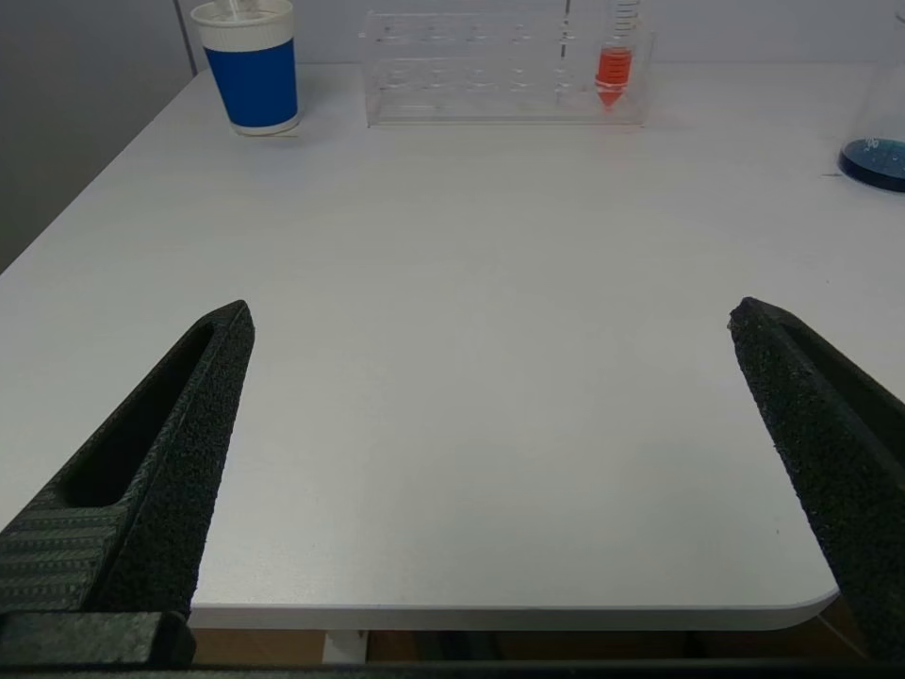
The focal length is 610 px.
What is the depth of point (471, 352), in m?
0.306
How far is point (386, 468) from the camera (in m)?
0.253
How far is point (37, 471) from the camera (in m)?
0.253
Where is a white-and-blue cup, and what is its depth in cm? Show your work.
Pixel: (248, 36)
Edge pixels: (211, 69), (294, 64)
Apparent span = √((294 - 211)² + (69 - 64)²) = 83 px
Physical span ≈ 6.5 cm
Distance from the camera = focal length · physical span / apparent span = 610 · 6.5 / 83 = 47.8 cm
